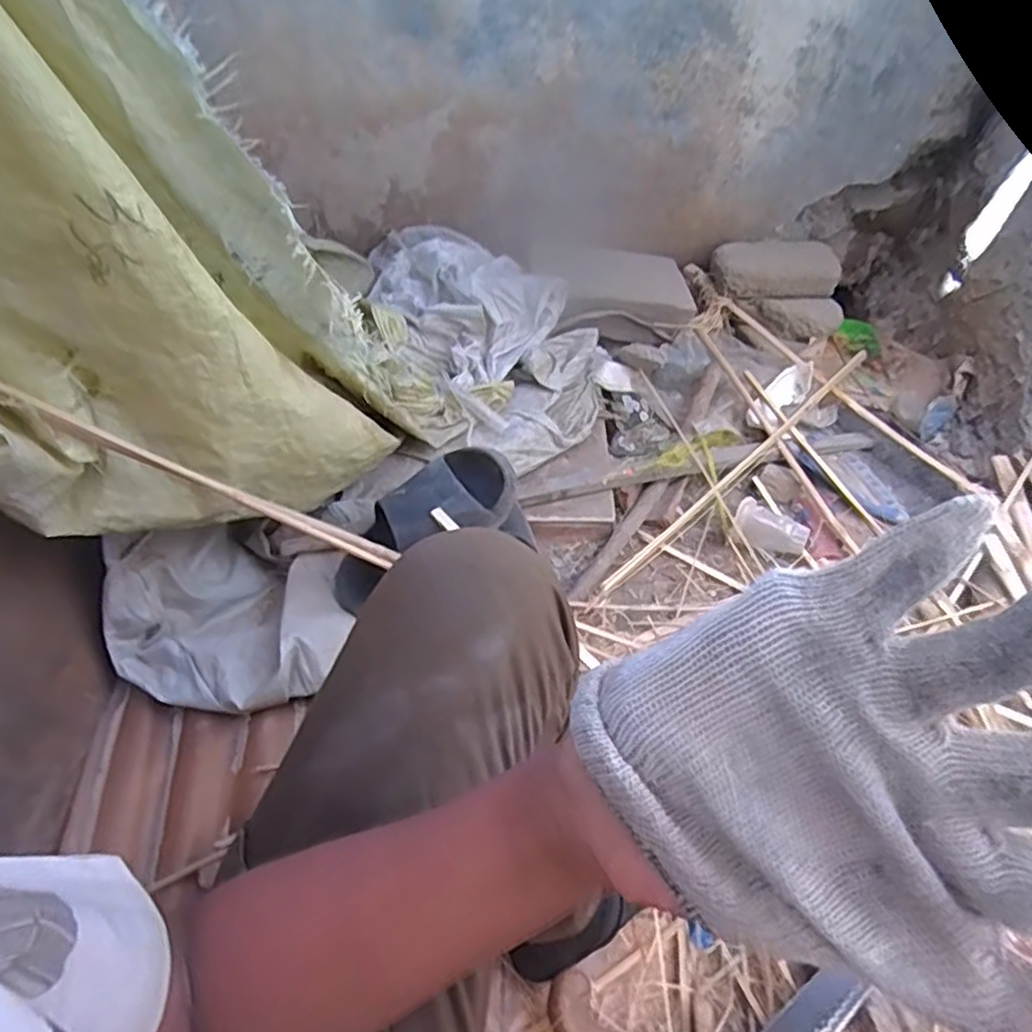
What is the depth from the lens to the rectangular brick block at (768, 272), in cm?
115.0
